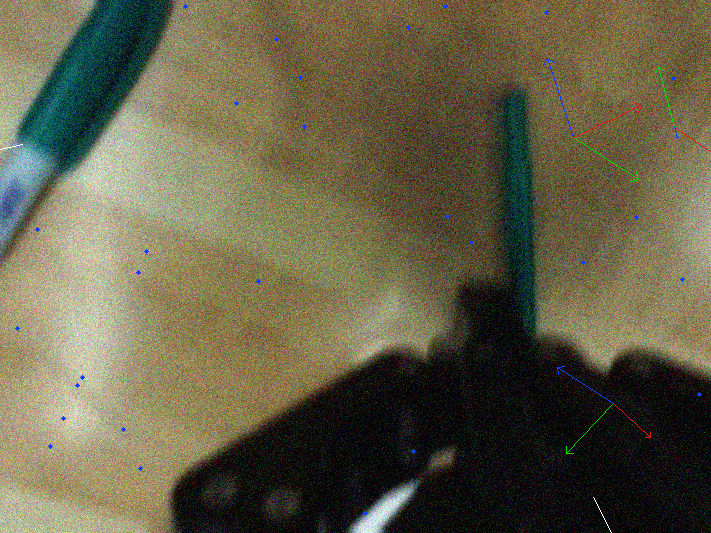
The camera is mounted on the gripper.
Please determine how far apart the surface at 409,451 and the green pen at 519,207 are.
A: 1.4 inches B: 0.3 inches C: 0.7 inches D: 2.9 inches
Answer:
D
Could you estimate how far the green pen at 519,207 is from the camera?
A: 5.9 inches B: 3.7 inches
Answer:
A
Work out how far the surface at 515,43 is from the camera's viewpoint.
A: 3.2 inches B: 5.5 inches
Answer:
B
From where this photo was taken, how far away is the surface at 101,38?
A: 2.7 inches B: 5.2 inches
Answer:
B
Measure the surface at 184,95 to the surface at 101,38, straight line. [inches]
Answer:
0.9 inches
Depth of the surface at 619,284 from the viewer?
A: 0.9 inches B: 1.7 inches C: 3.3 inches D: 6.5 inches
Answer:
D
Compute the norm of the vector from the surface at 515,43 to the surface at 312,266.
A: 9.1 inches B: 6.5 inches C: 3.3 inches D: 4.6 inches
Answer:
C
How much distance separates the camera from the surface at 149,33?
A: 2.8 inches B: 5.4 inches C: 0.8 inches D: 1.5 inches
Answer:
B
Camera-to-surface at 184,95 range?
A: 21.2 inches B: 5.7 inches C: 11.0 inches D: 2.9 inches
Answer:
B
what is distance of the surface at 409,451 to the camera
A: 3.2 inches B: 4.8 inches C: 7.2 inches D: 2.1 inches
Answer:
B
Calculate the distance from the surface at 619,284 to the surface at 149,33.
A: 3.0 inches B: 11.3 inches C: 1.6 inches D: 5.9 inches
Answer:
D
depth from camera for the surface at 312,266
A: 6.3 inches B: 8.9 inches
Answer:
A
